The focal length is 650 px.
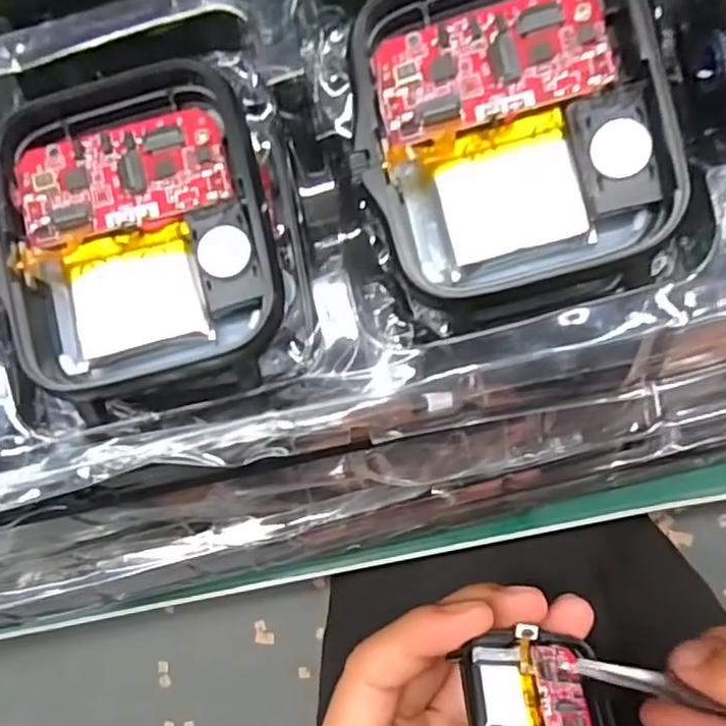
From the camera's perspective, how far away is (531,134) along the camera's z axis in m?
0.093

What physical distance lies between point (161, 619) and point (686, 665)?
2.812 feet

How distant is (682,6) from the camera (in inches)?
3.43

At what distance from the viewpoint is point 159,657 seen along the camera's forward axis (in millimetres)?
884

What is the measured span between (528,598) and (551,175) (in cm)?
13.6

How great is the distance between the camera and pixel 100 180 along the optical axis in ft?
0.317

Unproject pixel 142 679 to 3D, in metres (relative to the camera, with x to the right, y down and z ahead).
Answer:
(-0.319, 0.456, 0.877)

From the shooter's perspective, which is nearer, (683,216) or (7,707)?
(683,216)

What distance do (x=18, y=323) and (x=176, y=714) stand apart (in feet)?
3.191

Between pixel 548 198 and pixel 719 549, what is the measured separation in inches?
36.71

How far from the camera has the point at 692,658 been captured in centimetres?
16.7

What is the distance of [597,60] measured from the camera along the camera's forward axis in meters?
0.092

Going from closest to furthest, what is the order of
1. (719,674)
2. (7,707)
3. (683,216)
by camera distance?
(683,216) < (719,674) < (7,707)

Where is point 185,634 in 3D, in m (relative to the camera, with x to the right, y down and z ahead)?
(-0.258, 0.396, 0.896)

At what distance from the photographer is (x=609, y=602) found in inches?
11.72

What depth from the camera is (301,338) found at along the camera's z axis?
96 millimetres

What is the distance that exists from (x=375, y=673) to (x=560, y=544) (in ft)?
0.405

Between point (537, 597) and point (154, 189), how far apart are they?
15.6 cm

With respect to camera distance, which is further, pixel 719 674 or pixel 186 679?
pixel 186 679

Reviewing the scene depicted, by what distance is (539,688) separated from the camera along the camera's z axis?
0.587ft

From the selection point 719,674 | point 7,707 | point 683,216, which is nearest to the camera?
point 683,216

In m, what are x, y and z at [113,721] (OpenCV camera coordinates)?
(-0.362, 0.518, 0.873)

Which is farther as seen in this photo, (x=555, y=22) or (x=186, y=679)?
(x=186, y=679)
